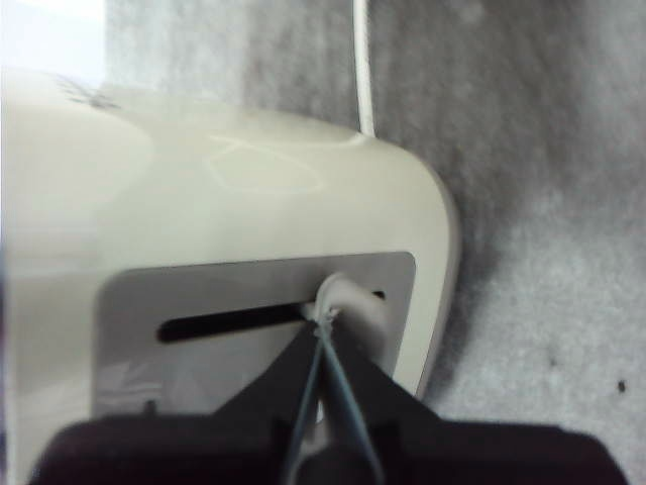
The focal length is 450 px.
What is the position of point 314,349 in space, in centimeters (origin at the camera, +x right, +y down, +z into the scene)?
(-0.4, 2.6, 10.9)

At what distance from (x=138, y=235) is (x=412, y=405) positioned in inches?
2.82

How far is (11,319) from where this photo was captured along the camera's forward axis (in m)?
0.095

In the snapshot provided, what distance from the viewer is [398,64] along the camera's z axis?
23.3 centimetres

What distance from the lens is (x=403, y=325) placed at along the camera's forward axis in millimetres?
171

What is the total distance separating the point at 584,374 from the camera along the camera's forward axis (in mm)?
168

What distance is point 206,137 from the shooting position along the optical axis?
130 mm

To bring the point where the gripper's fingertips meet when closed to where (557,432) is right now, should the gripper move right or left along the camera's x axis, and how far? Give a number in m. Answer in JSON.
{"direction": "right", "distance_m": 0.029}

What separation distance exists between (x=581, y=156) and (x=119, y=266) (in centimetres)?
15.7

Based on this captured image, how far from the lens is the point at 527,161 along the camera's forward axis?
0.182m

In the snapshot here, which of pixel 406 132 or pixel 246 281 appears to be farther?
pixel 406 132

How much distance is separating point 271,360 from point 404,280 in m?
0.057

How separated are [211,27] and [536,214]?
37.1 centimetres

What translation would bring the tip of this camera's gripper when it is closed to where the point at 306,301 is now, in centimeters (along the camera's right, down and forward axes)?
(-0.7, -0.7, 0.5)

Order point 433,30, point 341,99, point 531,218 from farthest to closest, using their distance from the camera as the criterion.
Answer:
1. point 341,99
2. point 433,30
3. point 531,218

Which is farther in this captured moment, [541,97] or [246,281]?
[541,97]

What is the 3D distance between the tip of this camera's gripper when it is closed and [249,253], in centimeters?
3.3

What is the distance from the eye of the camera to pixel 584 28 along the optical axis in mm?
164

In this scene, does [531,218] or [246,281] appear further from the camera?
[531,218]

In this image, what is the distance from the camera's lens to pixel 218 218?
0.390 feet

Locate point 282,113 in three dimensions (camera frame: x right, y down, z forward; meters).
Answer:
(-0.032, -0.083, 0.296)

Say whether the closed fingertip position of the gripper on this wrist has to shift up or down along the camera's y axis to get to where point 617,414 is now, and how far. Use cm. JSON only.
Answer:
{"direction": "down", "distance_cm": 3.5}

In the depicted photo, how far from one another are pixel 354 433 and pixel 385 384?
1.2 centimetres

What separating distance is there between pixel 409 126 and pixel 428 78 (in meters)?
0.024

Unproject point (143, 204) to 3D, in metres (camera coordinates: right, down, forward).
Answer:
(-0.045, -0.009, 0.109)

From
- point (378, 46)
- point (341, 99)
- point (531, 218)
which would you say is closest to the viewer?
point (531, 218)

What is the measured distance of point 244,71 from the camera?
0.377 m
